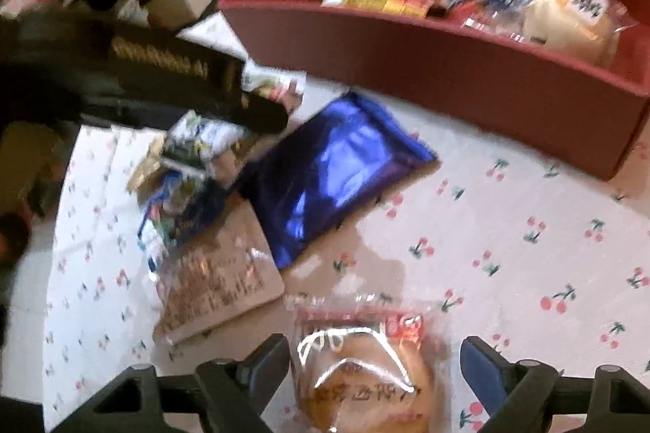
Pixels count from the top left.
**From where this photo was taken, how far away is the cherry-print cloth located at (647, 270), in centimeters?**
15.6 cm

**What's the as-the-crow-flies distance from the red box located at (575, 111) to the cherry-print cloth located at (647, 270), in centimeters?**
8.9 cm

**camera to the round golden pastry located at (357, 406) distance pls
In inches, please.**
4.8 in

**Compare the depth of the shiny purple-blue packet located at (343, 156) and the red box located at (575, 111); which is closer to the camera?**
The red box

